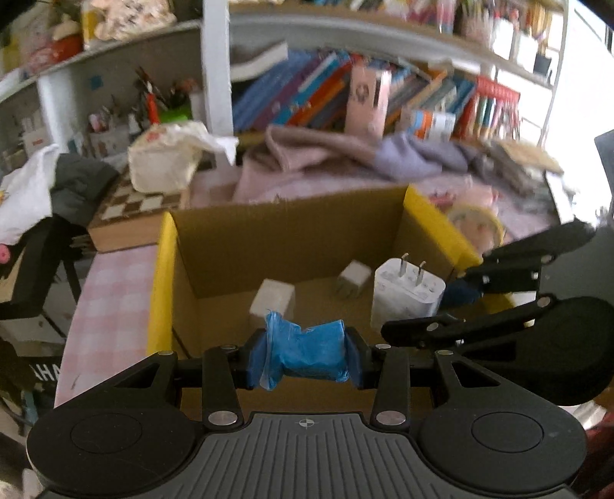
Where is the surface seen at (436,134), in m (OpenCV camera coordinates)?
(0.314, -0.323, 0.601)

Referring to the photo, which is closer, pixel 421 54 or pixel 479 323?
pixel 479 323

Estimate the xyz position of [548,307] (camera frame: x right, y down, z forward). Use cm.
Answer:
(10.3, 1.8, 9.0)

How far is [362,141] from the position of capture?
48.9cm

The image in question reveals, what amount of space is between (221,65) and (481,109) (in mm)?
714

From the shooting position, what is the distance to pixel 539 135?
0.622 meters

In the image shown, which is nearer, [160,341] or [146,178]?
[160,341]

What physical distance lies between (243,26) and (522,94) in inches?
34.13

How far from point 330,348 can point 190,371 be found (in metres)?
0.066

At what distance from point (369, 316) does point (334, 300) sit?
0.135ft

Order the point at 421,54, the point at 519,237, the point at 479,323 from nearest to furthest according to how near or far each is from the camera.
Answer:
the point at 479,323, the point at 519,237, the point at 421,54

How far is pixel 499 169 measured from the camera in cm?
62.6

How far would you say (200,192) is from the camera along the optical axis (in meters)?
0.453

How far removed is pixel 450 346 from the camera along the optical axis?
121mm

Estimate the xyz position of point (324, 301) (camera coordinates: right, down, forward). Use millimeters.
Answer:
(17, 38, 306)

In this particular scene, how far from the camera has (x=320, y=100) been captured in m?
0.548

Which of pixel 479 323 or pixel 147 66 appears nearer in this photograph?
pixel 479 323

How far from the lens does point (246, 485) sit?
4.0 centimetres

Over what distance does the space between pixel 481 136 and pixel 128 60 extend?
1.033 metres

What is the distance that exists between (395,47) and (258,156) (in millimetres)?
533

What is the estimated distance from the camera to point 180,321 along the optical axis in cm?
20.3

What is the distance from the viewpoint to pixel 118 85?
1.737 ft

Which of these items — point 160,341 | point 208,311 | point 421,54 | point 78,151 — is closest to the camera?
point 160,341
